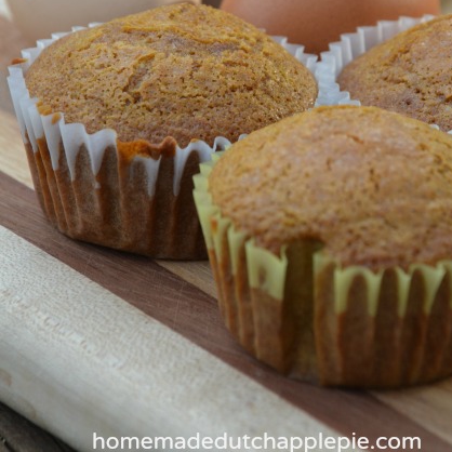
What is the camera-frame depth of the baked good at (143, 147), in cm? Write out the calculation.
Opposite edges: (7, 87), (317, 87)
Actual size parallel to the image plane ≈ 6.8 cm
Apparent size = 317 - 7 = 310 px
Focal length ≈ 4550 px
Depth = focal length · actual size / apparent size = 4550 · 6.8 / 310 = 99.8 cm
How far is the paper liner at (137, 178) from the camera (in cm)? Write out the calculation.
Opposite edges: (24, 51), (203, 257)
Actual size parallel to the image plane ≈ 6.0 cm
Apparent size = √((203 - 24)² + (257 - 51)²) = 273 px
Depth = focal length · actual size / apparent size = 4550 · 6.0 / 273 = 100.0 cm
